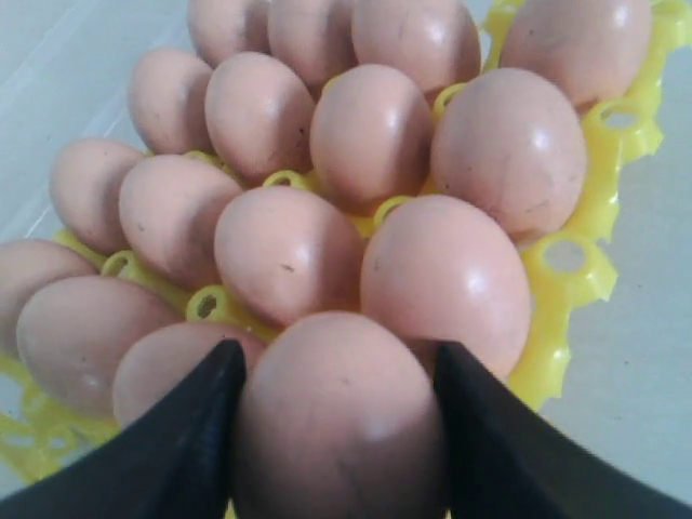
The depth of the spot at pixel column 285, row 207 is 15 centimeters.
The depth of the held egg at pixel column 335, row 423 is 9 centimeters.
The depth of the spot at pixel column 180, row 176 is 18 centimeters.
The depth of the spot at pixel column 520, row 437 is 8 centimeters.
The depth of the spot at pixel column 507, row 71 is 15 centimeters.
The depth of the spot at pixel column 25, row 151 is 36 centimeters.
